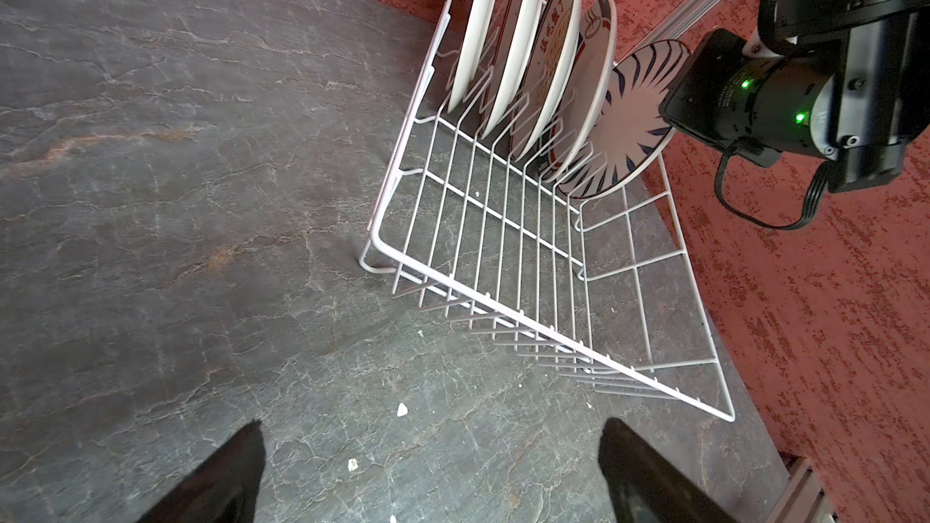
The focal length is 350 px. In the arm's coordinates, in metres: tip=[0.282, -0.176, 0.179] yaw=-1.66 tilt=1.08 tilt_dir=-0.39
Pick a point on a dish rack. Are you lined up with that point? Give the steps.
Dish rack: at (489, 247)
Going straight down, the gripper lands at: (297, 456)
Gap right in the image ≈ 0.168 m
Gap up in the image ≈ 0.187 m
Image right, in the arm's axes = (cos(yaw), sin(yaw)) = (cos(-1.66), sin(-1.66)) = (-0.089, -0.996)
Image up, in the arm's axes = (-sin(yaw), cos(yaw)) = (0.996, -0.089)
Move = gap right · image right + gap up · image up = 0.168 · (-0.089, -0.996) + 0.187 · (0.996, -0.089) = (0.171, -0.184) m
Goal = tip + move = (0.282, -0.176) + (0.171, -0.184) = (0.453, -0.360) m
Distance to move = √(0.171² + (-0.184)²) = 0.251 m
Lined up (within 0.02 m)? 0.251 ≥ 0.02, so no
